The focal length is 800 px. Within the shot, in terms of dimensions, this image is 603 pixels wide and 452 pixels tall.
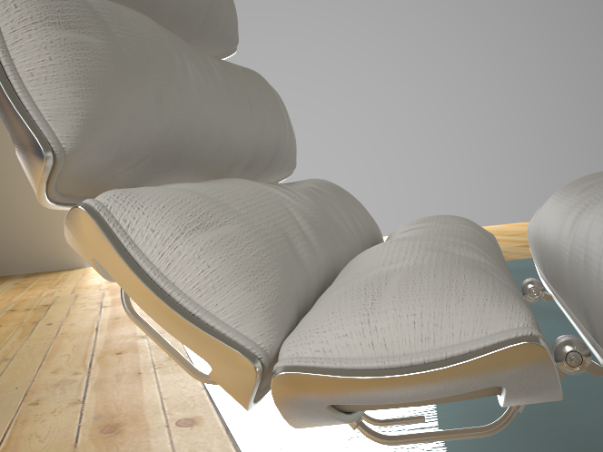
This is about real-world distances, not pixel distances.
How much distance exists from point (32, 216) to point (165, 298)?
5650 mm

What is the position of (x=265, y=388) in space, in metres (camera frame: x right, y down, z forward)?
(-0.02, 0.09, 0.45)

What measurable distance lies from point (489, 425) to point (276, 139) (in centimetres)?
39

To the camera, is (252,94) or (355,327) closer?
(355,327)

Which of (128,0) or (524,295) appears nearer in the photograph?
(128,0)

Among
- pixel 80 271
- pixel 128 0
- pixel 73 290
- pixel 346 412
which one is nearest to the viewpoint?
pixel 346 412

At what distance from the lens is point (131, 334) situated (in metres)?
2.48

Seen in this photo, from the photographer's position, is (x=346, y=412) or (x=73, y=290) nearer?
(x=346, y=412)

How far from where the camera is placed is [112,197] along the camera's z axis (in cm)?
39

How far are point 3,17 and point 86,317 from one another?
2.71 metres

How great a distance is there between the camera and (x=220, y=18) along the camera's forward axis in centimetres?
83

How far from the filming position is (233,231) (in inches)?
16.1

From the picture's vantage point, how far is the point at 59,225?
18.9 feet

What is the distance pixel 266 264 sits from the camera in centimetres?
41

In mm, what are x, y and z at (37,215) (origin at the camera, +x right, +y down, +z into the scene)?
(-1902, -74, 5714)

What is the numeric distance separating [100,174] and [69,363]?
5.72 feet

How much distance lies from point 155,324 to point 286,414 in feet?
7.61

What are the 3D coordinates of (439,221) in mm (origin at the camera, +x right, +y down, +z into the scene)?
(124, -5, 734)

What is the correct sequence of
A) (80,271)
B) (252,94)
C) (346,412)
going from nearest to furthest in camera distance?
1. (346,412)
2. (252,94)
3. (80,271)

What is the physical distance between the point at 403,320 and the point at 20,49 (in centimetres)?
23

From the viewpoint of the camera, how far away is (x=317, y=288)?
1.56 feet

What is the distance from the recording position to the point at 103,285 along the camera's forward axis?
4236 millimetres

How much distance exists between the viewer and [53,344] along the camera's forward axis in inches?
95.0
